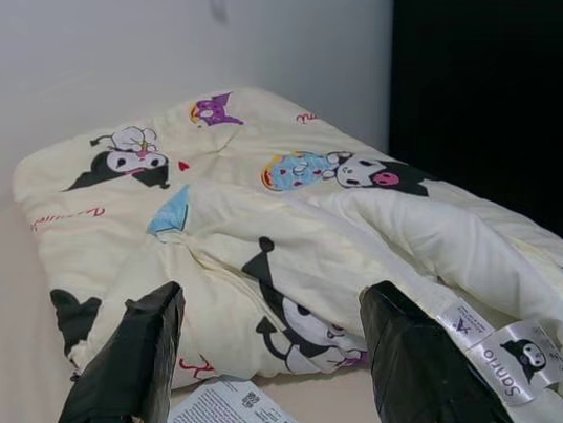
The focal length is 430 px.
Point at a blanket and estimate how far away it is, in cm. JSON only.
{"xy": [233, 196], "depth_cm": 50.0}
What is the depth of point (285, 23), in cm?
99.2
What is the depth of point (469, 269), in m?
0.396
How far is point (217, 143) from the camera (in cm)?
84.8
